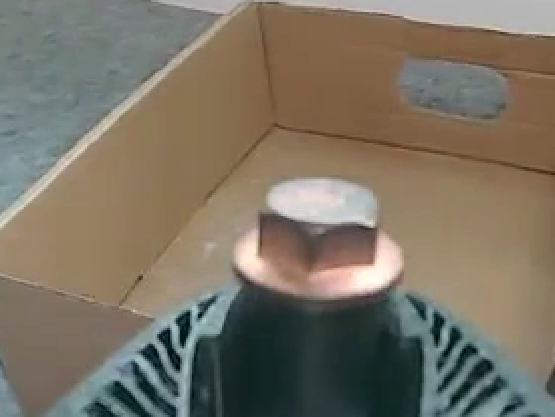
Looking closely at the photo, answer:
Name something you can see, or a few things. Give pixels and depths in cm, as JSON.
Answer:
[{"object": "black sleeve", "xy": [308, 412], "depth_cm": 11.4}, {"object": "box wall", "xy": [70, 310], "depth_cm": 25.0}, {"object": "copper bolt", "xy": [320, 235], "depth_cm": 10.4}]

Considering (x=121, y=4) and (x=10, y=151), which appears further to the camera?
(x=121, y=4)

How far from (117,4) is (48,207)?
1.097 feet

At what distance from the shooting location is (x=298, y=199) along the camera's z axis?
109 mm

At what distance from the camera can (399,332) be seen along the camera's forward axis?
112 mm

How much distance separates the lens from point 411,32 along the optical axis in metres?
0.362

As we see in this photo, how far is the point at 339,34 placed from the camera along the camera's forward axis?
0.377 metres

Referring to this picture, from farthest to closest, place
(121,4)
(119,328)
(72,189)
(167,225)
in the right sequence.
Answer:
(121,4), (167,225), (72,189), (119,328)

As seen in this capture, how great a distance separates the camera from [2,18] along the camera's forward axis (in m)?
0.589

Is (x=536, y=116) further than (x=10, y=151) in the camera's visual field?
No

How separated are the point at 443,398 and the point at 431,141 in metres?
0.294

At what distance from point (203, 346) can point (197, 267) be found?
23.2cm

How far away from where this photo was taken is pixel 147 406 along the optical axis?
0.102 meters

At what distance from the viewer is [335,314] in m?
0.107

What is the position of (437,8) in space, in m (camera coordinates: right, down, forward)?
(0.084, -0.106, 0.464)

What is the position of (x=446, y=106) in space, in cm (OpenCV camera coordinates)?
(8.0, -4.8, 41.8)

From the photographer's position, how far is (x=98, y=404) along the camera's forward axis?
0.103 metres
